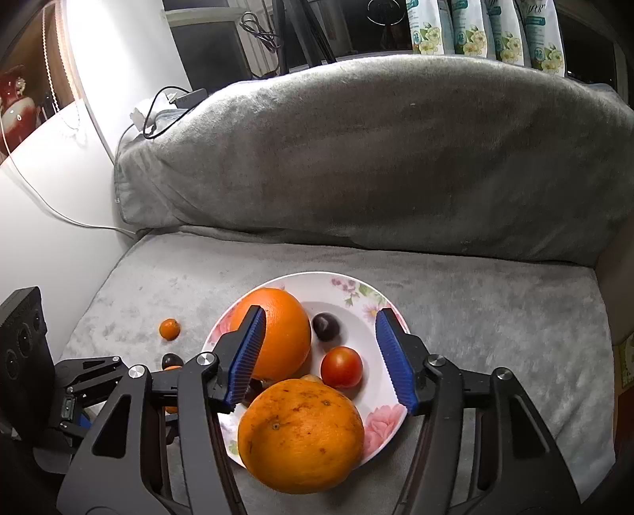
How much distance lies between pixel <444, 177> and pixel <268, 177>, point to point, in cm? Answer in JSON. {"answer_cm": 17.0}
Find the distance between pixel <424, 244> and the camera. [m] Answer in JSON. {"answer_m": 0.239}
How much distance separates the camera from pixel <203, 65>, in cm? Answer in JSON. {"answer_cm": 61.2}
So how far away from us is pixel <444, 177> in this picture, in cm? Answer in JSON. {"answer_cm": 18.2}
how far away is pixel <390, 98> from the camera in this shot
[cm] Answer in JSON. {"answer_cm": 15.4}
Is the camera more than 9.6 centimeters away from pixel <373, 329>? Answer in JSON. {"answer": true}
